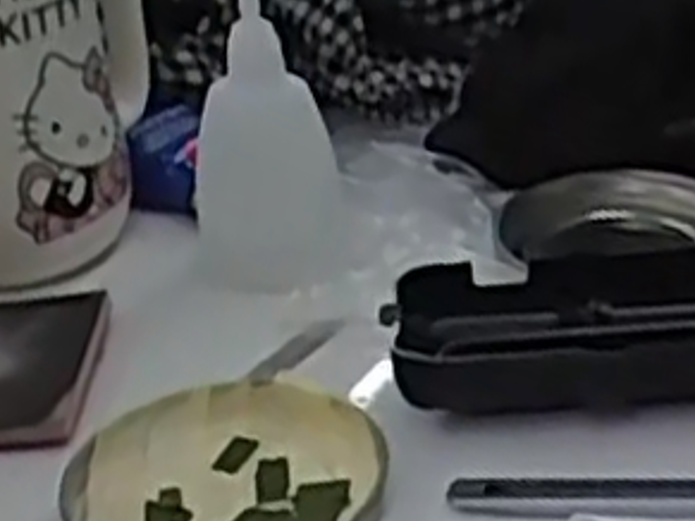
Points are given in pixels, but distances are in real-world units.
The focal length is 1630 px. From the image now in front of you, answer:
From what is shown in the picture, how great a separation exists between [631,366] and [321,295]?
3.89 inches

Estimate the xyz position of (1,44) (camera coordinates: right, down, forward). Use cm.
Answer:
(-10.0, -6.3, 47.7)

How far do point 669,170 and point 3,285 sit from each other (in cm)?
21.7

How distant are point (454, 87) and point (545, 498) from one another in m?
0.22

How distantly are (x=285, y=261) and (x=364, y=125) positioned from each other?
10.2cm

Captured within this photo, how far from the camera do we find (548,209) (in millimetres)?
545

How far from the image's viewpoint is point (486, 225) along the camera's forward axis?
50.8 cm

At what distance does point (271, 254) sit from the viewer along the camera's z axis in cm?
51.2

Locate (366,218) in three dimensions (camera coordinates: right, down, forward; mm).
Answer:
(6, -14, 529)

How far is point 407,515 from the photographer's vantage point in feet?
1.33

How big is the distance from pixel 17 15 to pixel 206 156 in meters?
0.07

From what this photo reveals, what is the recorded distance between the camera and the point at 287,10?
58.0cm

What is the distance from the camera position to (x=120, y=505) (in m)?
0.42

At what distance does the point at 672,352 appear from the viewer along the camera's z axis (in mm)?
449

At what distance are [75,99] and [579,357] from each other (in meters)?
0.17

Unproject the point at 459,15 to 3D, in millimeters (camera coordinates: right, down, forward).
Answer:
(43, -93, 619)

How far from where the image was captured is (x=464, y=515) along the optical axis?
0.40 metres

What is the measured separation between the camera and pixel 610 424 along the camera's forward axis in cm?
42.6
